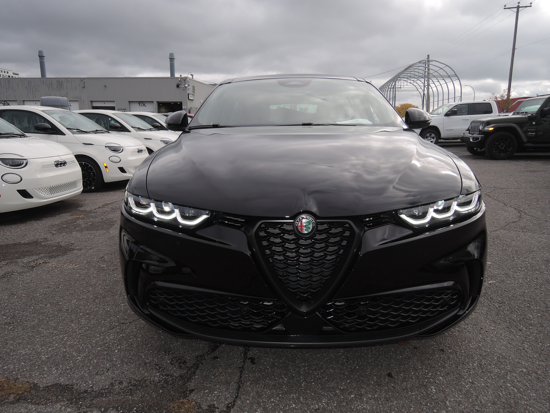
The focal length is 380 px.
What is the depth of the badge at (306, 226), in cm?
136.3
